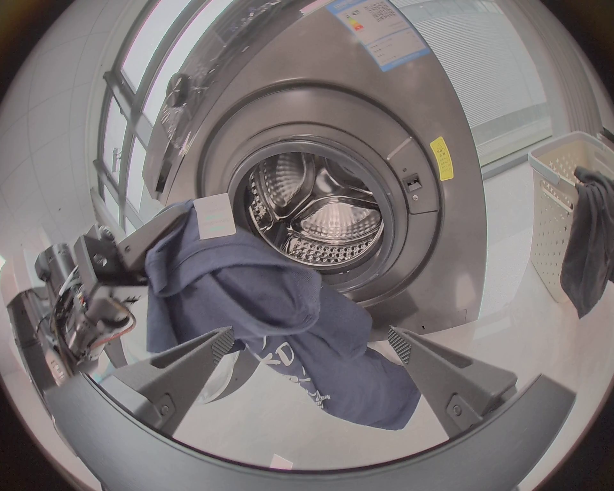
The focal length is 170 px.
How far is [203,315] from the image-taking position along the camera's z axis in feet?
0.42

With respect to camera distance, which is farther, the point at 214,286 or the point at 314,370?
the point at 314,370

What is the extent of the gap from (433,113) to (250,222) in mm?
393

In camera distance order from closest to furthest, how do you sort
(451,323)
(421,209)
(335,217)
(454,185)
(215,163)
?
(454,185) → (421,209) → (215,163) → (451,323) → (335,217)

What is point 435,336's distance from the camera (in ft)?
1.23

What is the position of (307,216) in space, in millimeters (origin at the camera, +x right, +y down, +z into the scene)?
(-4, -107, 615)

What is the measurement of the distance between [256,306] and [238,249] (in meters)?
0.05

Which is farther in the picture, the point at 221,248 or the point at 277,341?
the point at 277,341

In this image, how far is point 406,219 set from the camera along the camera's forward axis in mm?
221

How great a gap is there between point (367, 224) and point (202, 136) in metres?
0.53

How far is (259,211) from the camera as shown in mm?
578

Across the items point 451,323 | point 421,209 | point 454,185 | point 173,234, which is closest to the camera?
point 173,234

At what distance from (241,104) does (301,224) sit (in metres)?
0.49

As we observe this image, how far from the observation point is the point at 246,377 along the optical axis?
1.227 feet

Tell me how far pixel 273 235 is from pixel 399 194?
0.43 meters

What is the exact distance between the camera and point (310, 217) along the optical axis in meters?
0.62

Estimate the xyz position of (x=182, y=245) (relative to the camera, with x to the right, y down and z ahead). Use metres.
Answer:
(-0.107, 0.001, 0.121)

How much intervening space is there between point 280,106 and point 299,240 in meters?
0.50

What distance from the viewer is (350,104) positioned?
0.497 feet

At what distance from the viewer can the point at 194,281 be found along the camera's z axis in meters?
0.12

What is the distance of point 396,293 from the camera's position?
1.027ft

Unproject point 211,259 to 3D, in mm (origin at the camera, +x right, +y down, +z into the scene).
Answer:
(-76, 11, 119)

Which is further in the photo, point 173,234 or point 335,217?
point 335,217
